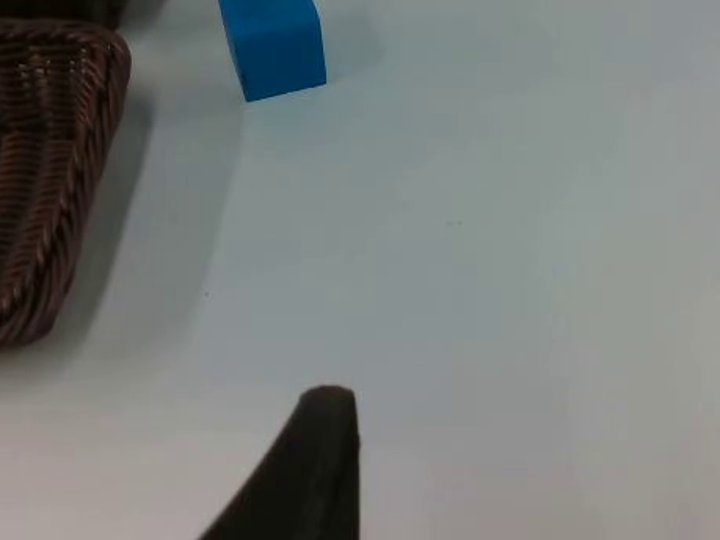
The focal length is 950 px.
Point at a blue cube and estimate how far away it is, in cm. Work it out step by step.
Position in the image: (272, 33)
Endpoints: (227, 44), (320, 22)
Apparent size = sqrt((320 - 227)^2 + (44 - 22)^2) = 96 px
True size ≈ 5.1 cm
Depth = focal length * true size / apparent size = 950 * 5.1 / 96 = 50.5 cm
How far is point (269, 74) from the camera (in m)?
0.535
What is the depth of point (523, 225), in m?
0.485
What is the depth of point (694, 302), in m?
0.453
